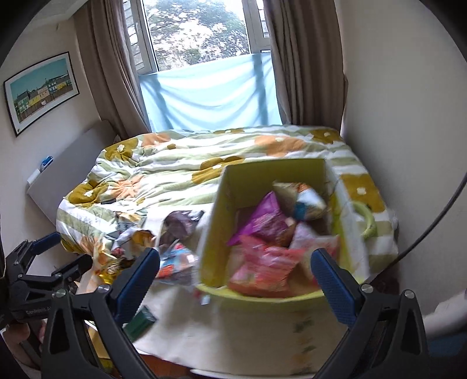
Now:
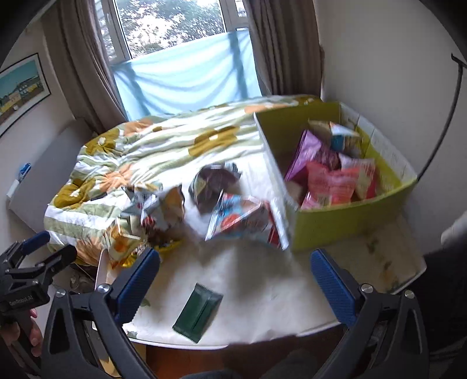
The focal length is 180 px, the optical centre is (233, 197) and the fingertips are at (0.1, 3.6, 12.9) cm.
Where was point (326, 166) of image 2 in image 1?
[266, 242]
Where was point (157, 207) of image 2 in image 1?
[127, 241]
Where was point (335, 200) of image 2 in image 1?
[260, 279]
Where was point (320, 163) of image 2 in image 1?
[263, 235]
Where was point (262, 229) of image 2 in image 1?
[190, 284]
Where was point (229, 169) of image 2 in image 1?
[193, 218]
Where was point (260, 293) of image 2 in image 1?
[182, 329]
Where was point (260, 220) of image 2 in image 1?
[189, 277]
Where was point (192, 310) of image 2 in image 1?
[136, 322]
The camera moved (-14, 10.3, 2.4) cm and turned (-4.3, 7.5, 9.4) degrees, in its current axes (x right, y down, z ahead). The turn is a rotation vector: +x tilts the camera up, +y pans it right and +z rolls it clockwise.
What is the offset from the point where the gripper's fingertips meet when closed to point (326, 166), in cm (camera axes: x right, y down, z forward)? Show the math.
In image 1: (266, 242)
Lens distortion: too large to triangulate
Depth ≈ 29.9 cm
Right of the camera ≈ 17.3 cm
Down from the camera ≈ -5.8 cm
From the fingertips = (right, down, depth) − fingertips = (17.3, -5.8, 29.9) − (0.1, 3.6, 12.9) = (17.2, -9.4, 17.0) cm
Between the fingers? no
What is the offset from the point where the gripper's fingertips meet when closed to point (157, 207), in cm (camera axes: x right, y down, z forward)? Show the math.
In image 1: (127, 241)
Lens distortion: too large to triangulate
Depth ≈ 31.5 cm
Right of the camera ≈ -14.2 cm
Down from the camera ≈ 1.8 cm
From the fingertips = (right, down, depth) − fingertips = (-14.2, 1.8, 31.5) − (0.1, 3.6, 12.9) = (-14.3, -1.8, 18.6) cm
Between the fingers? no
